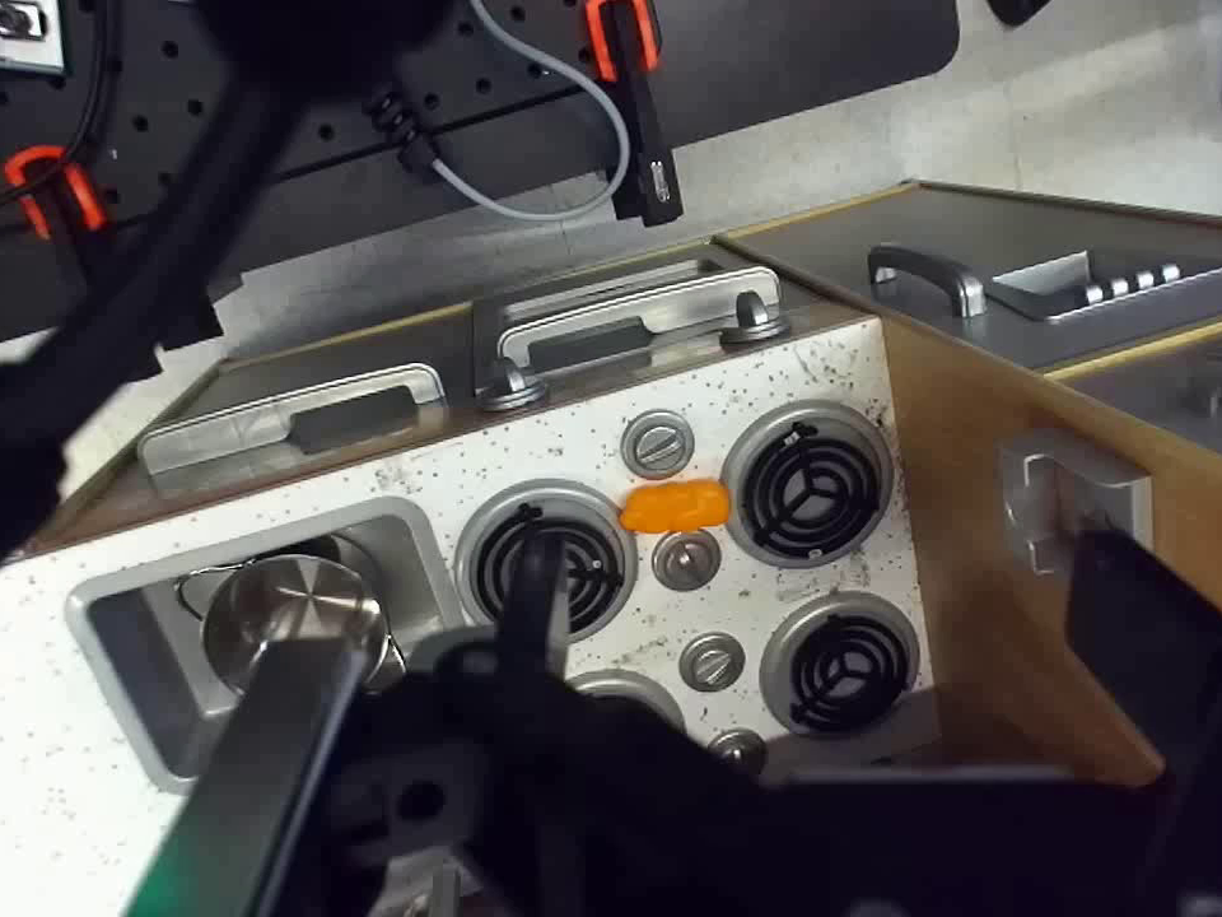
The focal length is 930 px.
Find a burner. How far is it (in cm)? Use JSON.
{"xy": [811, 460], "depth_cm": 66.6}
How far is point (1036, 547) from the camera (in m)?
0.45
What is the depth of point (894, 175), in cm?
125.0
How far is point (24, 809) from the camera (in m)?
0.69
